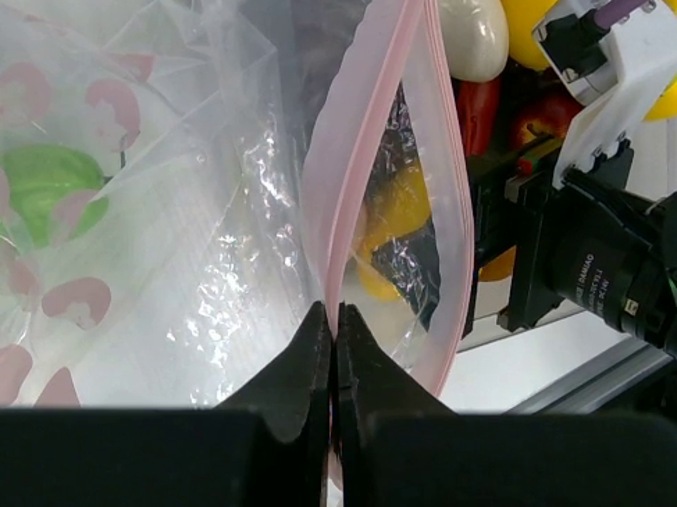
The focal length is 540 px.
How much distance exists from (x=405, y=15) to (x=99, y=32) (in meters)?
0.23

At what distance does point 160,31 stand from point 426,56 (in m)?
0.22

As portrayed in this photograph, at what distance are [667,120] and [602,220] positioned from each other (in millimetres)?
223

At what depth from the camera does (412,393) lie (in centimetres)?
8.4

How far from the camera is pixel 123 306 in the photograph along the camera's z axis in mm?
325

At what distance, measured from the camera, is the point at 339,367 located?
99 millimetres

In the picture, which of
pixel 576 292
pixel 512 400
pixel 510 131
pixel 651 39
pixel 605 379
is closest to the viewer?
pixel 651 39

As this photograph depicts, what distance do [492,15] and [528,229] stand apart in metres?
0.15

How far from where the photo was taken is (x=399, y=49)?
140 millimetres

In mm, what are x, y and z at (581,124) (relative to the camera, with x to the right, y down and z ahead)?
(98, -52, 215)

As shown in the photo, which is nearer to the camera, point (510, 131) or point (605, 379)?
point (510, 131)

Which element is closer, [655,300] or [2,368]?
[655,300]

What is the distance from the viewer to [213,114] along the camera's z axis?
0.32 m

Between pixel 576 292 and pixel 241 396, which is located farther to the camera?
pixel 576 292

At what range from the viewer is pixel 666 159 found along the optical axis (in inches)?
15.60

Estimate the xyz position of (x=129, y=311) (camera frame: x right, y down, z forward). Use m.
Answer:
(-0.125, 0.035, 0.327)

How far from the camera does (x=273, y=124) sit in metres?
0.33

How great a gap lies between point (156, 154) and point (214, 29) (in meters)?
0.08

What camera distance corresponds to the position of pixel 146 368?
0.34m

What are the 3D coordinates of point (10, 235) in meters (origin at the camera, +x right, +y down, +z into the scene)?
(-0.176, -0.010, 0.291)

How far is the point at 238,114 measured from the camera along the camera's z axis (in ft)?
1.07

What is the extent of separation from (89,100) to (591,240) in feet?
0.89

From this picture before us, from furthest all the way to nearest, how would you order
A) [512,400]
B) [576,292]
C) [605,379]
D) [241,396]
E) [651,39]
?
1. [605,379]
2. [512,400]
3. [576,292]
4. [651,39]
5. [241,396]
